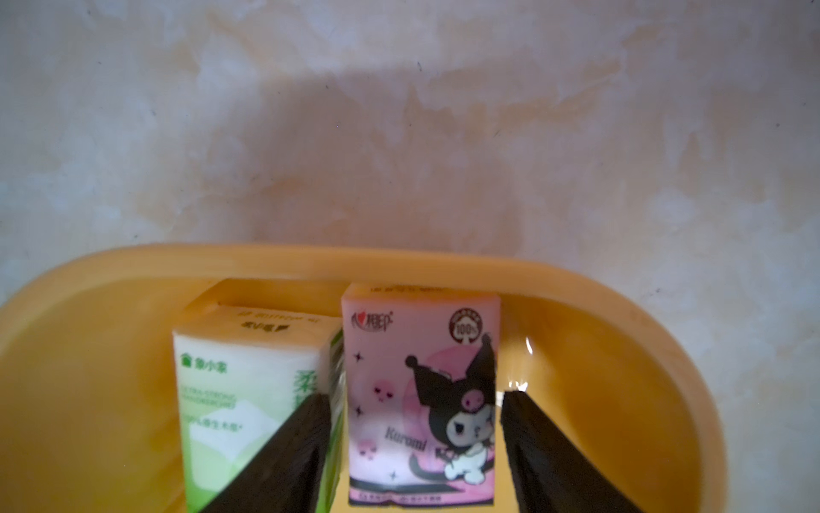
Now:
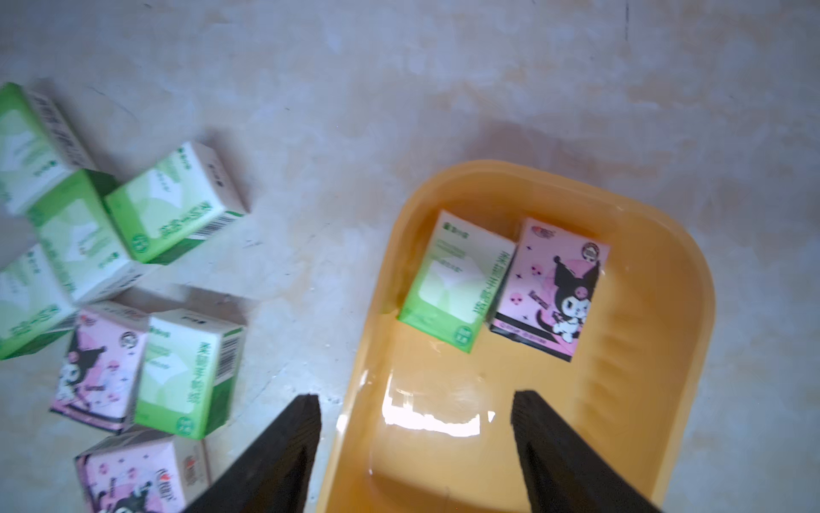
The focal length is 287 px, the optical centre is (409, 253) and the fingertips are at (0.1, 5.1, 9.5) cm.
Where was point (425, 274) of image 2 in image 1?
[189, 448]
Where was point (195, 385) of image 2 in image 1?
out of view
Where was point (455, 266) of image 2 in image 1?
[228, 422]
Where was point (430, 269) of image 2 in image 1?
[193, 440]
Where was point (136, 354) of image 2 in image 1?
out of view
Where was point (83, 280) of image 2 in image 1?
out of view
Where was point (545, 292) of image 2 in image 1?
[411, 423]
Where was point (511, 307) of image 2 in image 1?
[365, 465]
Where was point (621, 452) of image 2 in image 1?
out of view
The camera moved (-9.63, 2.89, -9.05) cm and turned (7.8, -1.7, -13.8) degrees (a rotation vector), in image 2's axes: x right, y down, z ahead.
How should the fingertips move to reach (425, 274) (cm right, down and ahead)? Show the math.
Same point in image 1: (189, 448)
Lens distortion: small
With the camera's turn undone = (189, 448) rotated by (-7.8, 1.7, 13.8) degrees = (135, 440)
Disparity in x = 135 − 425 = -290 px
Pixels from centre = 135 − 409 = -274 px
Depth = (focal length × move right − pixels from centre × move ahead) ÷ disparity = (287 × (-9.63) − (-274) × (-9.05)) ÷ (-290) = (-2763.81 − 2479.7) ÷ (-290) = -5243.51 ÷ (-290) = 18.1 cm
Right of the camera = (x − centre x) × depth ÷ focal length = (425 − 409) × 18.1 ÷ 287 = 1.0 cm
Down from the camera = (y − centre y) × depth ÷ focal length = (274 − 253) × 18.1 ÷ 287 = 1.3 cm
Offset = (right, down, depth) − fingertips = (1.0, 1.3, 18.1) − (0.1, 5.1, 9.5) = (0.9, -3.8, 8.6) cm
Between the fingers? no
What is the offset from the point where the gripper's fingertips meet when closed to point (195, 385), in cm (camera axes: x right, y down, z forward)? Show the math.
Same point in image 1: out of view, so can't triangulate
Estimated depth ≈ 19.7 cm
Right of the camera ≈ -14.7 cm
Down from the camera ≈ 8.5 cm
Offset = (right, down, depth) − fingertips = (-14.7, 8.5, 19.7) − (0.1, 5.1, 9.5) = (-14.8, 3.4, 10.2) cm
Between the fingers? no
